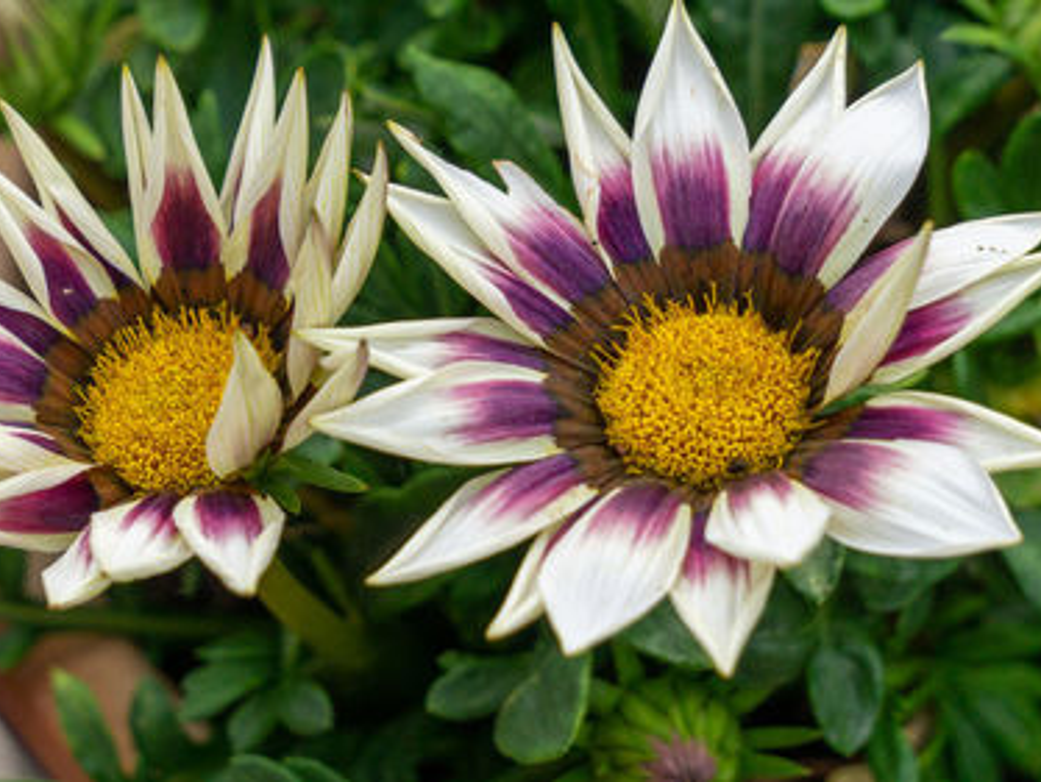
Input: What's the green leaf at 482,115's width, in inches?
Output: My estimate is 0.4 inches.
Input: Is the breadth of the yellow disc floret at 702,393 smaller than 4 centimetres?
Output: Yep.
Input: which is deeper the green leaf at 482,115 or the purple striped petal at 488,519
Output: The more distant is the green leaf.
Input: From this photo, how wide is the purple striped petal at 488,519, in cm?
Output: Approximately 0.7 centimetres.
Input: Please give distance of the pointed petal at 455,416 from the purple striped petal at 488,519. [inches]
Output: 0.5 inches
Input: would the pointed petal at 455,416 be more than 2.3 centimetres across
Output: Nope.
